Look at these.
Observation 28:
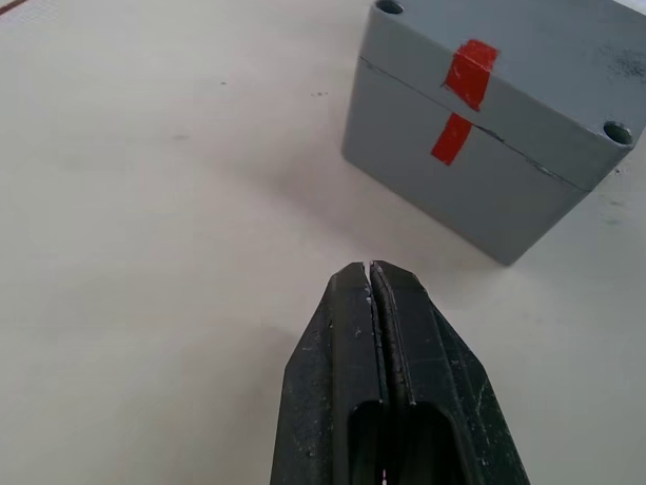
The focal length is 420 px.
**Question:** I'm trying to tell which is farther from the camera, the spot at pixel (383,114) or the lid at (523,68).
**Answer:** The spot at pixel (383,114).

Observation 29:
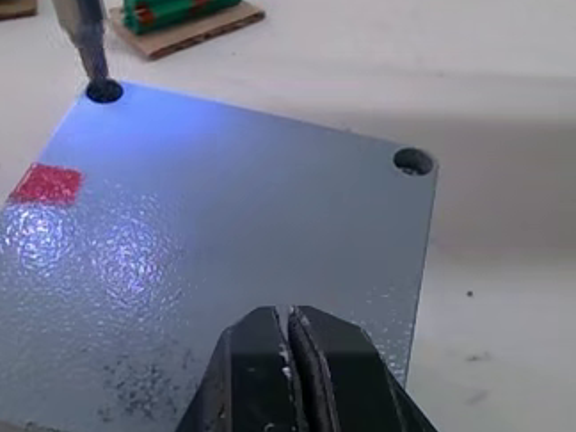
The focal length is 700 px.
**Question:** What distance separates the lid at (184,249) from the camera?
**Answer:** Roughly 0.120 m.

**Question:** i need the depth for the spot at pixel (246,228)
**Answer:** Roughly 0.126 m.

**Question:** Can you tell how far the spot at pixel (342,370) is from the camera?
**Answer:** Roughly 0.077 m.

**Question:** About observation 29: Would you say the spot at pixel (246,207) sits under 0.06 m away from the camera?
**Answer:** No.

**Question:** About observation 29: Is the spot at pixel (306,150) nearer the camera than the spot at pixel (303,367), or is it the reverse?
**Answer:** The spot at pixel (303,367).

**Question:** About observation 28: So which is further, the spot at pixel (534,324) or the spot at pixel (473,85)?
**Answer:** The spot at pixel (534,324).

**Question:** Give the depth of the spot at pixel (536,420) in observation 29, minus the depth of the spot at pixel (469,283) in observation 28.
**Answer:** 0.030 m.

